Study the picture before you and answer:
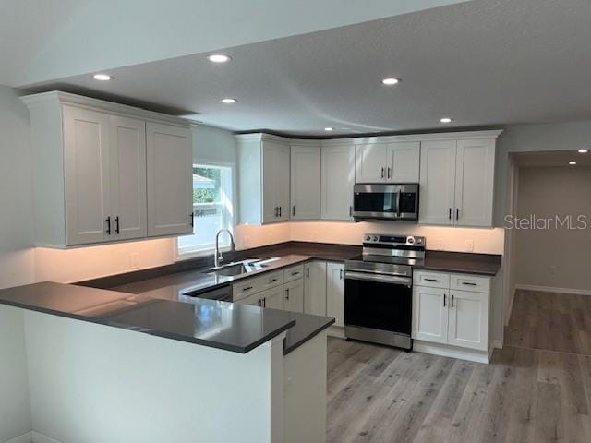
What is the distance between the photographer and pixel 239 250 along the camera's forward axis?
4.82 metres

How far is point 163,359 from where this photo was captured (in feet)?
7.38

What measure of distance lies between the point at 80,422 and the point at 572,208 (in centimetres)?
779

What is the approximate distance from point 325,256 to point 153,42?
3399mm

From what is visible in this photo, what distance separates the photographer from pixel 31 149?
2.88 meters

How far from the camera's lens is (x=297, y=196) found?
5.26 metres

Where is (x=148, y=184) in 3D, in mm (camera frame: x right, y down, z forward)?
(-1126, -286, 3283)

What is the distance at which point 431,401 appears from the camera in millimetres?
3473

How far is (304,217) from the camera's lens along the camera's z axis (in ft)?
17.4

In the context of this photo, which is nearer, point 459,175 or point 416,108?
point 416,108

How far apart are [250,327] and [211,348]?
0.28m

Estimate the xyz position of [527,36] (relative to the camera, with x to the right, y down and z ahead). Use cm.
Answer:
(101, -80, 186)

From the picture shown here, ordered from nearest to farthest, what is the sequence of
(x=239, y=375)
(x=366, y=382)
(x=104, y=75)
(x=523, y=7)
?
(x=523, y=7), (x=239, y=375), (x=104, y=75), (x=366, y=382)

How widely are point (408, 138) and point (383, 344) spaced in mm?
2265

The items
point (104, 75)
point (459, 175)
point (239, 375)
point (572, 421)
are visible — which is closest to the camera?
point (239, 375)

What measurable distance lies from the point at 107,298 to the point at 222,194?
89.0 inches

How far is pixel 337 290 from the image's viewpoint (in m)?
4.93

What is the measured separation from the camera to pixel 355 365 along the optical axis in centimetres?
418

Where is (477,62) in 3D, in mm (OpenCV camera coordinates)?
(939, -820, 2211)

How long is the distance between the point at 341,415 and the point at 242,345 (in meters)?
1.83

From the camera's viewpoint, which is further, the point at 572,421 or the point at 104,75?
the point at 572,421

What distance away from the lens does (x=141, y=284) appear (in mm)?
3521
